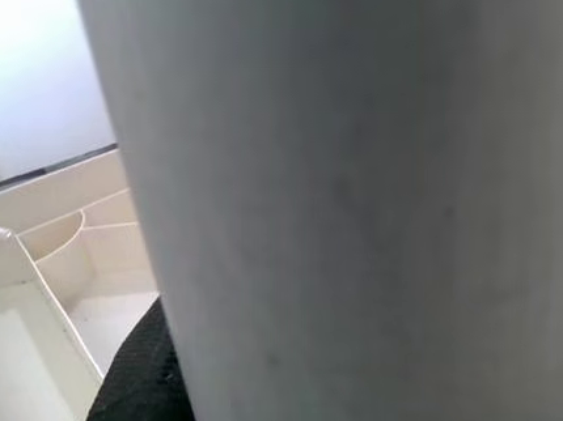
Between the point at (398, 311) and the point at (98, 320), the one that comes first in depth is the point at (398, 311).
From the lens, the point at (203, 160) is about 5.5 cm away.
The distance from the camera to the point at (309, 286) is 5.7 cm.
